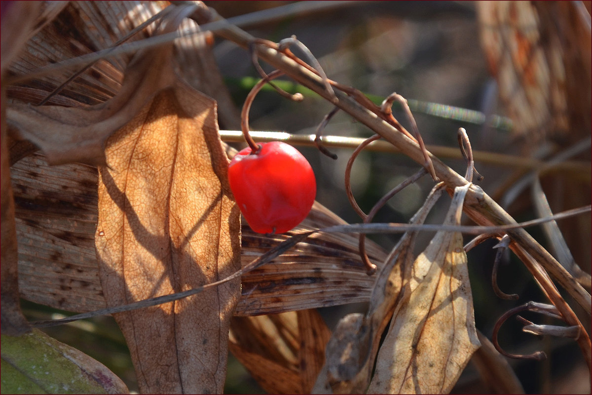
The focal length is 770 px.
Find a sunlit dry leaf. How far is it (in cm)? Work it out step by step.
Pixel: (76, 262)
Opposite edges: (17, 226), (372, 280)
Size in pixels = √((372 − 17)² + (280 − 226)²) = 359 px
Actual size ≈ 3.9 cm
Depth = focal length × actual size / size in pixels = 770 × 3.9 / 359 = 8.4 cm
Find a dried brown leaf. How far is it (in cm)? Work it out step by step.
Pixel: (91, 119)
Opposite edges: (18, 138), (169, 74)
Size in pixels = √((169 − 18)² + (138 − 74)²) = 164 px
Actual size ≈ 1.5 cm
Depth = focal length × actual size / size in pixels = 770 × 1.5 / 164 = 7.0 cm
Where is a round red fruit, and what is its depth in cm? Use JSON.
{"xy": [273, 186], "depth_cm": 7.6}
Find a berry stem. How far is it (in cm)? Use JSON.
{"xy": [248, 107], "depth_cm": 7.5}
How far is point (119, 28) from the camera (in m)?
0.10
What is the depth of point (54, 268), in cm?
8.4
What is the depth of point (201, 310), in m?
0.08
